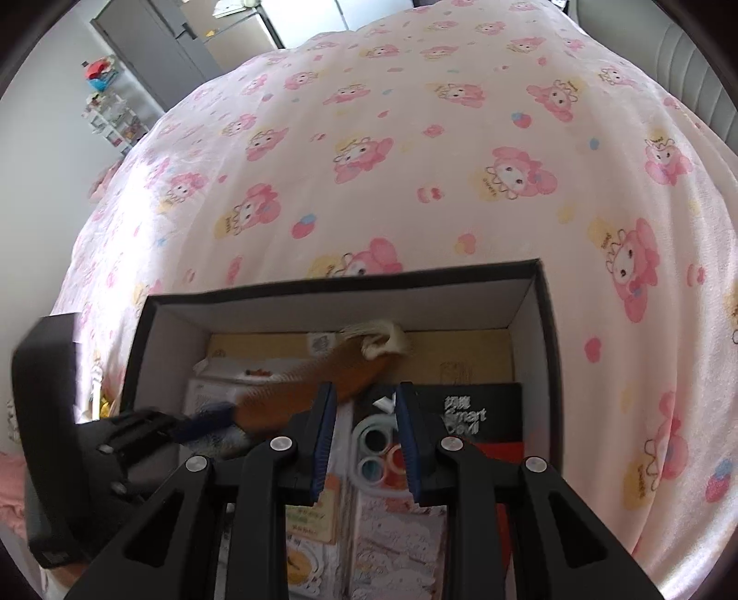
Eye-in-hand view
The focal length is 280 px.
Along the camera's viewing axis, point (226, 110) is 50.2 cm out.
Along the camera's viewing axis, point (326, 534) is 14.9 cm out.
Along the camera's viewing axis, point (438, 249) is 23.5 cm out.
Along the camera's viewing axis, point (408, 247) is 24.4 cm out.
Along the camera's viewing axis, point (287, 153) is 35.6 cm out.
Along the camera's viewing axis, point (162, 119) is 70.3 cm out.
